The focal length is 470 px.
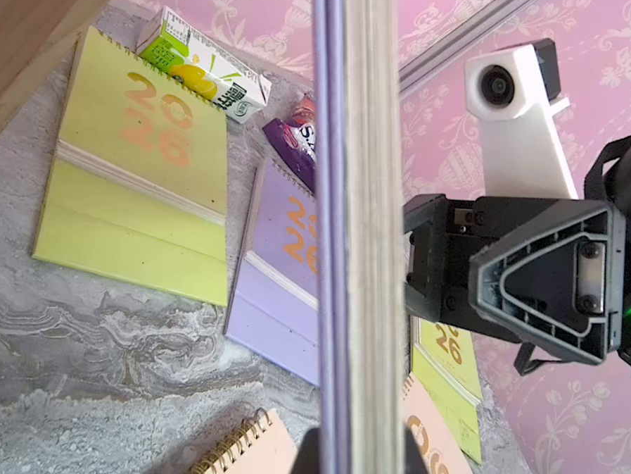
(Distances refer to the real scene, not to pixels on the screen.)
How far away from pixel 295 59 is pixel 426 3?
0.23m

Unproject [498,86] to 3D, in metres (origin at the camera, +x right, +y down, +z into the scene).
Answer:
(0.094, -0.072, 0.229)

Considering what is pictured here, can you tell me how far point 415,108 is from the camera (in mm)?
921

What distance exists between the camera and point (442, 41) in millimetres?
850

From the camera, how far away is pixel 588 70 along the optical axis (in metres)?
0.74

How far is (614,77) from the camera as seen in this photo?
2.365 feet

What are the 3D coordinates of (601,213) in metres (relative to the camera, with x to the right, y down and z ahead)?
(0.123, -0.009, 0.191)

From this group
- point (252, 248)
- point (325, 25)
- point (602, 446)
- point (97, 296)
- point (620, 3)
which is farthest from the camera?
point (602, 446)

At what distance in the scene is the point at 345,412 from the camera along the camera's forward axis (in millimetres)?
64

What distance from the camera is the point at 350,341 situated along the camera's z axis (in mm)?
62

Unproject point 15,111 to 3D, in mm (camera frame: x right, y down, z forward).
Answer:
(-175, -71, 290)

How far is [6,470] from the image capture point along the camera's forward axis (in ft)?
0.88

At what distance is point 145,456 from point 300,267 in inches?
8.83

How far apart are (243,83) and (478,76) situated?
1.096ft

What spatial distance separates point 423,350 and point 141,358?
39.2 centimetres

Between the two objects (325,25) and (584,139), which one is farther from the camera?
(584,139)

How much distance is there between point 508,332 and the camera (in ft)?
0.74

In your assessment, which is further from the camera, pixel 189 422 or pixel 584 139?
pixel 584 139

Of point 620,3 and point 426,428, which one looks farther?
point 620,3

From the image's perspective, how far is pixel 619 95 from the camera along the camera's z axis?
2.359 ft

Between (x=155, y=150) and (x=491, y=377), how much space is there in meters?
0.70

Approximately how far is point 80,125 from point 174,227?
10.2 centimetres

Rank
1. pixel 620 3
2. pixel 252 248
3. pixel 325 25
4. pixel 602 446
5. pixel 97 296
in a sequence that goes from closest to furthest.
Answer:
pixel 325 25 < pixel 97 296 < pixel 252 248 < pixel 620 3 < pixel 602 446
